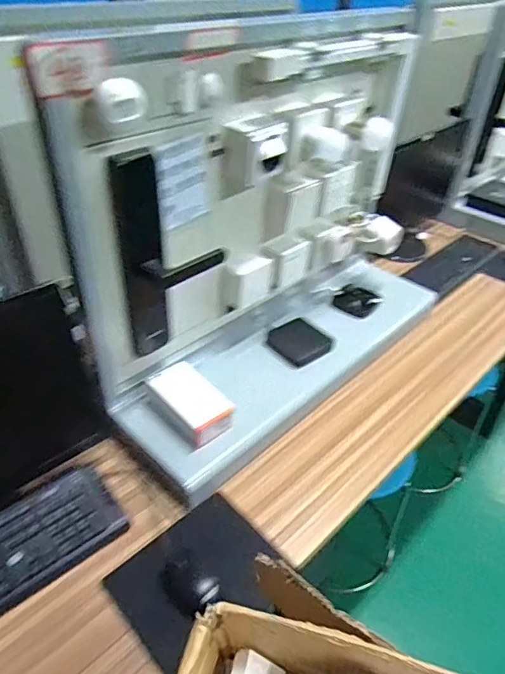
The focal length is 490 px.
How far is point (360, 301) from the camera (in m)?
1.188
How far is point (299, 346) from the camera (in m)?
1.063
